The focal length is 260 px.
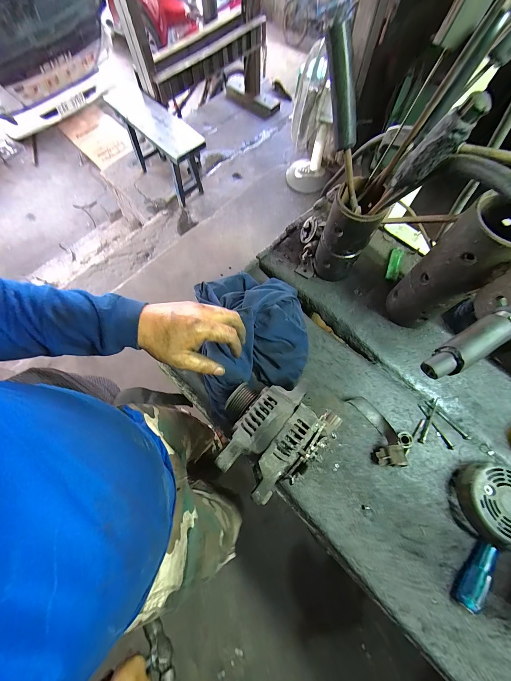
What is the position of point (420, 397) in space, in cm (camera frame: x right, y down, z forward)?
(29.2, 10.1, 47.2)

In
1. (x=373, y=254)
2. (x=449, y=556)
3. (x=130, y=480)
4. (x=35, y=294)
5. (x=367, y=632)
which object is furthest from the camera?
(x=367, y=632)

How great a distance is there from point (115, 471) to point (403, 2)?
6.984 feet

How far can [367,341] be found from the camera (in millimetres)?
511

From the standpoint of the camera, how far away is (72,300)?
0.30 m

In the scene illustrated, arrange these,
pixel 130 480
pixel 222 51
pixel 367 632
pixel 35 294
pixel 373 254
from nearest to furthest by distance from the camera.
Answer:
1. pixel 130 480
2. pixel 35 294
3. pixel 373 254
4. pixel 367 632
5. pixel 222 51

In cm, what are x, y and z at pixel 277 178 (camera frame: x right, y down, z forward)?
(15.0, -109.6, 180.0)

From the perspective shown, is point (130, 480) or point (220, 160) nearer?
point (130, 480)

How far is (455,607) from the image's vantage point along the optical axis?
1.235ft

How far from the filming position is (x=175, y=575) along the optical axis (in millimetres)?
404

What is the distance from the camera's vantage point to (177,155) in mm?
1632

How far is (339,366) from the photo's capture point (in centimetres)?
50.1

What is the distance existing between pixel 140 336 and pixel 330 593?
4.460 feet

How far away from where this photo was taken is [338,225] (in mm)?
421

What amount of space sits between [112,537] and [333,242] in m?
0.48

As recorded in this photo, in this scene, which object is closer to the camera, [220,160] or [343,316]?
[343,316]

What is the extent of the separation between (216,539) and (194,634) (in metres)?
0.99

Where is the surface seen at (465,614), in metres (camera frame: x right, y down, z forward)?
(0.299, 0.390, 0.374)

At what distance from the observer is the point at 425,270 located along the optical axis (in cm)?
41.0

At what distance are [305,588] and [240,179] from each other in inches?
102.92

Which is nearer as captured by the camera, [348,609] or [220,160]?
[348,609]

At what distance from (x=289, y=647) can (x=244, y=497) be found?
567 millimetres

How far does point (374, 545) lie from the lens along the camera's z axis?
400 millimetres
